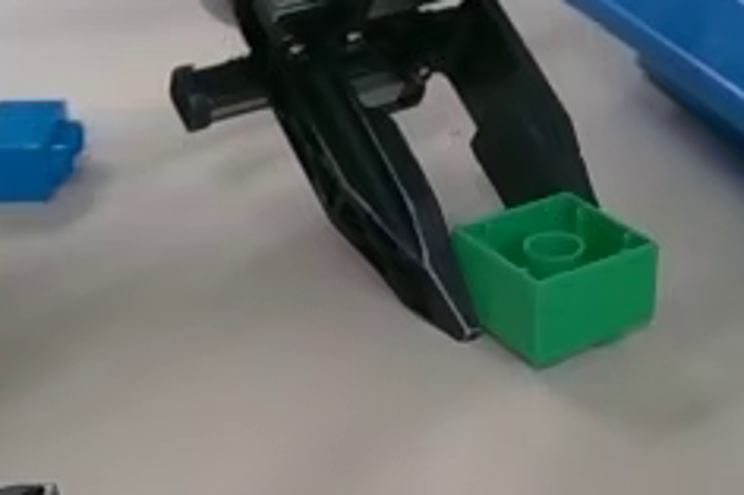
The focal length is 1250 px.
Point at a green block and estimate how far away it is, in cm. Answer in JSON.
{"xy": [556, 279], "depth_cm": 25.2}
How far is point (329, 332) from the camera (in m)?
0.279
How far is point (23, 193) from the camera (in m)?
0.326
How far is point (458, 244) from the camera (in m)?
0.268
